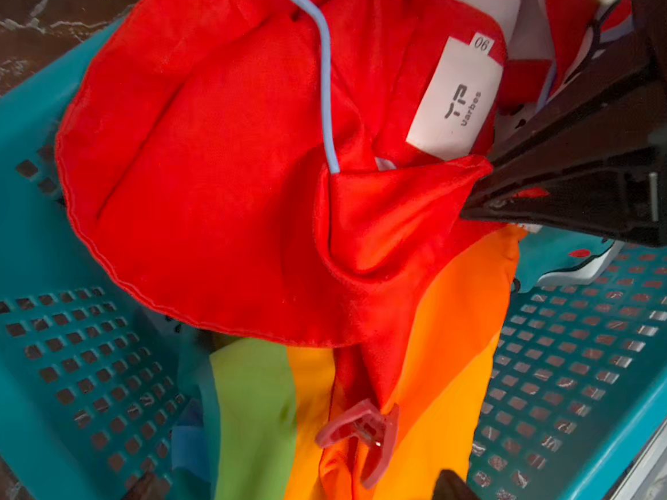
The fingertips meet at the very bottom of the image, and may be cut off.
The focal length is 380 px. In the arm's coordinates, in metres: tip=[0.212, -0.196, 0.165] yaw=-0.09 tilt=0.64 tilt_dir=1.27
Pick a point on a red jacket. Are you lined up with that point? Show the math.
Red jacket: pixel (224, 165)
Where the gripper would land, going straight down: (277, 436)
Offset right in the picture: about -0.022 m
Offset up in the picture: about 0.100 m
Picture right, in the arm's axes = (cos(yaw), sin(yaw)) = (cos(-0.09), sin(-0.09)) = (0.996, -0.090)
Picture up, in the arm's axes = (-sin(yaw), cos(yaw)) = (0.090, 0.996)
Move = offset right * picture right + offset up * picture up = -0.022 * (0.996, -0.090) + 0.100 * (0.090, 0.996) = (-0.013, 0.102) m
Goal = tip + move = (0.212, -0.196) + (-0.013, 0.102) = (0.199, -0.094) m
Length of the move = sqrt((-0.013)^2 + 0.102^2) = 0.103 m
Lined up (within 0.02 m)? 0.103 >= 0.02, so no
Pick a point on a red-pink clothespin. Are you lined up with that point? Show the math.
Red-pink clothespin: pixel (361, 432)
Where the gripper would land, going straight down: (277, 436)
Offset right in the picture: about 0.033 m
Offset up in the picture: about -0.002 m
Picture right, in the arm's axes = (cos(yaw), sin(yaw)) = (cos(-0.09), sin(-0.09)) = (0.996, -0.090)
Picture up, in the arm's axes = (-sin(yaw), cos(yaw)) = (0.090, 0.996)
Move = offset right * picture right + offset up * picture up = 0.033 * (0.996, -0.090) + (-0.002) * (0.090, 0.996) = (0.033, -0.005) m
Goal = tip + move = (0.212, -0.196) + (0.033, -0.005) = (0.245, -0.201) m
Length of the move = sqrt(0.033^2 + (-0.005)^2) = 0.033 m
Lined up (within 0.02 m)? 0.033 >= 0.02, so no
